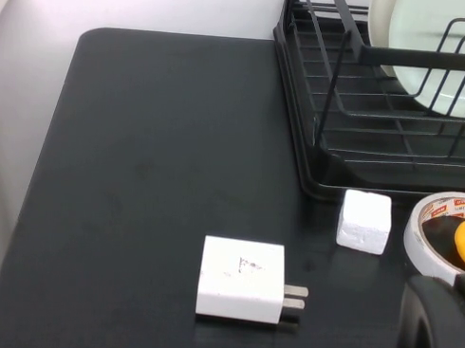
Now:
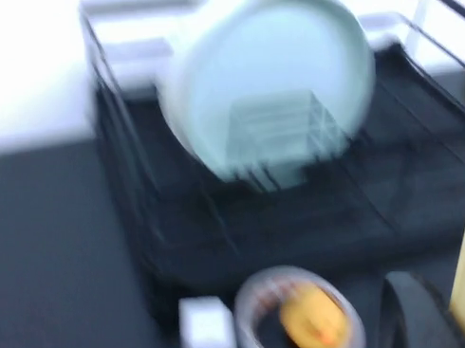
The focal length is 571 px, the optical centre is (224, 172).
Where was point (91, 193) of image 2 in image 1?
[265, 88]
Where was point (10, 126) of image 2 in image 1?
[198, 18]
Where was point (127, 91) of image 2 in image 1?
[318, 5]
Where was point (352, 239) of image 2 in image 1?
out of view
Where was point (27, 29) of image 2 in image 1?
out of view
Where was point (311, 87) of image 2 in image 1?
out of view
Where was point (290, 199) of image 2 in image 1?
out of view
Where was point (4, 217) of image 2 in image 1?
[181, 88]
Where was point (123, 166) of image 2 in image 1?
[306, 65]
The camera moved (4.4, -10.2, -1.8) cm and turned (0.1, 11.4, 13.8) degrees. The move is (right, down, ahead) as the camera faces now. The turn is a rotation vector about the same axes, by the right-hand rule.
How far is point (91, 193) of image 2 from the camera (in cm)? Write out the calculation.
In image 1: (265, 88)
Lens distortion: small
Without the rotation = (265, 88) rotated by (-0.1, -11.4, -13.8) degrees = (131, 95)
Parallax in y = 95 - 193 = -98 px
Pixels from centre = 95 - 172 = -77 px
Depth = (focal length · move down - pixels from centre · move ahead) / parallax = (571 · (-10.2) - (-77) · (-1.8)) / (-98) = (-5824.2 - 138.6) / (-98) = -5962.8 / (-98) = 60.8 cm
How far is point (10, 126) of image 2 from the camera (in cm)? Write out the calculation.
In image 1: (198, 18)
Lens distortion: small
Without the rotation = (198, 18) rotated by (-0.1, -11.4, -13.8) degrees = (45, 39)
Parallax in y = 39 - 126 = -87 px
Pixels from centre = 39 - 172 = -133 px
Depth = (focal length · move down - pixels from centre · move ahead) / parallax = (571 · (-10.2) - (-133) · (-1.8)) / (-87) = (-5824.2 - 239.4) / (-87) = -6063.6 / (-87) = 69.7 cm
